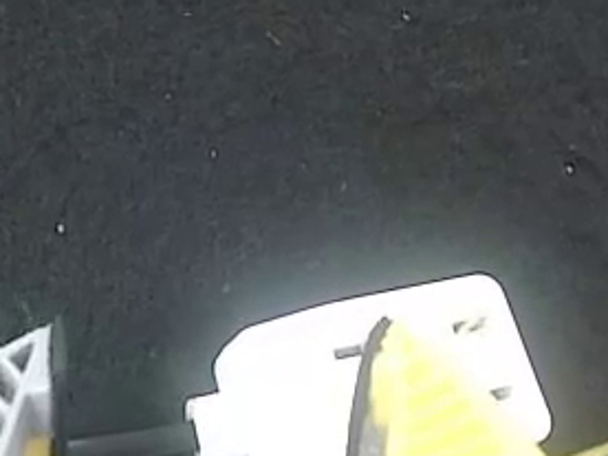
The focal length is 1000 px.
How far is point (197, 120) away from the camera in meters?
0.194

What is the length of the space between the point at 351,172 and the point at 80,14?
6.3 centimetres

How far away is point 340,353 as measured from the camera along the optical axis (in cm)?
16.2

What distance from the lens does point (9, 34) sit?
190 mm

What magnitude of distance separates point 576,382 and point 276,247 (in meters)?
0.061

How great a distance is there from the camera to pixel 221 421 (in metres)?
0.159

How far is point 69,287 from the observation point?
17.4 cm

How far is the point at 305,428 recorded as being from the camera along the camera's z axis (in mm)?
156

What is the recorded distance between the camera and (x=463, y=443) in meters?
0.100

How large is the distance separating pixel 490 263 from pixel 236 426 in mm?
67

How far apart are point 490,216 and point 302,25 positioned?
0.055m

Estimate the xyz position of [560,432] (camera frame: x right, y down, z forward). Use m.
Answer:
(0.046, 0.037, 0.190)

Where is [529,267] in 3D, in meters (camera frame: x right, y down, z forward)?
(0.043, 0.008, 0.202)

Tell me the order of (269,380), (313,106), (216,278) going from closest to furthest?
(269,380), (216,278), (313,106)

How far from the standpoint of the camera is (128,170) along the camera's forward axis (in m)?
0.186

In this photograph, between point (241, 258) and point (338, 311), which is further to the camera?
point (241, 258)

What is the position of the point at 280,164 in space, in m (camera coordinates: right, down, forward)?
(-0.004, -0.012, 0.196)

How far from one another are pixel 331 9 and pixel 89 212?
7.0 cm

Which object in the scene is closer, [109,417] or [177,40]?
[109,417]

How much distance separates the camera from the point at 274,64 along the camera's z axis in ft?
0.670

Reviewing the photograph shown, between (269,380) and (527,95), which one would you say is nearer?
(269,380)

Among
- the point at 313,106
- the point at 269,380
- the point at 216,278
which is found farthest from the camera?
the point at 313,106
